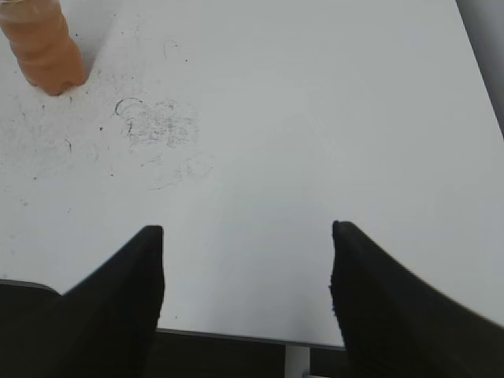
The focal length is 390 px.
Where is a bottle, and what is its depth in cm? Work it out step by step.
Pixel: (34, 25)
Opposite edges: (14, 53), (67, 31)
Size in the image = sqrt((67 - 14)^2 + (53 - 31)^2) = 57 px
Physical size ≈ 5.1 cm
Depth = focal length * physical size / size in the image = 390 * 5.1 / 57 = 34.9 cm
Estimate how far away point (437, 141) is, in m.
0.417
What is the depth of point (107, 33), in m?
0.471
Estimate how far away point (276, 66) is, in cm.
46.2
